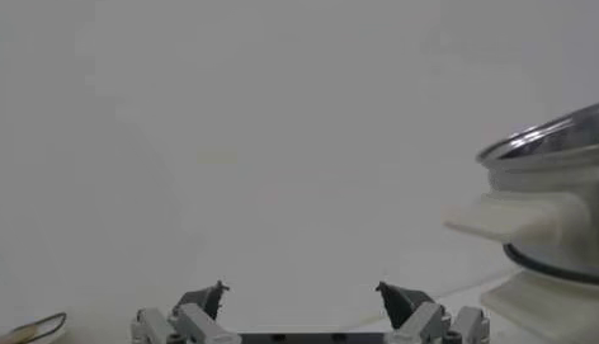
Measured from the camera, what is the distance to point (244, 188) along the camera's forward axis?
59.4 cm

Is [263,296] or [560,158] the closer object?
[560,158]

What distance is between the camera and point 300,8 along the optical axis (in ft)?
1.978

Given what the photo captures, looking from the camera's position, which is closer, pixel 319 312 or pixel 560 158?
pixel 560 158

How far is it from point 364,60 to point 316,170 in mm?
172

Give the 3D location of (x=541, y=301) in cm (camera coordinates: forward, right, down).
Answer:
(25.1, 14.4, 7.7)

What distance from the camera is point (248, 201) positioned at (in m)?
0.595

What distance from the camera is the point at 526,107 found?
2.130 ft

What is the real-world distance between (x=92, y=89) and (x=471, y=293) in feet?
2.042

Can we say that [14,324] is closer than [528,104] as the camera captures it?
Yes

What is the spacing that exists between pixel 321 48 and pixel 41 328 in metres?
0.541

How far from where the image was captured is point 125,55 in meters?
0.569

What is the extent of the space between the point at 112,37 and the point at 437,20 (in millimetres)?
459

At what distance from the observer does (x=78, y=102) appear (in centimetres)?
56.1

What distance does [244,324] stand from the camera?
0.599 metres

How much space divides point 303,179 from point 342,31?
0.217m

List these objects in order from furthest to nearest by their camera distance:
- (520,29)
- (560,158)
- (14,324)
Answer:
(520,29), (14,324), (560,158)

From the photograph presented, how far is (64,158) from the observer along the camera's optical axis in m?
0.559

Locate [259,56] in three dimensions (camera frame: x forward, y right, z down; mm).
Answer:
(595, -57, -160)

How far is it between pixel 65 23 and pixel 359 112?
421mm

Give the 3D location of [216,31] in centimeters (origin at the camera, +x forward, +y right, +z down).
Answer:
(58.6, -11.6, -19.3)

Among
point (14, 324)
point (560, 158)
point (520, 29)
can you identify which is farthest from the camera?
point (520, 29)

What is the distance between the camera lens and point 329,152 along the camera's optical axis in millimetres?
611
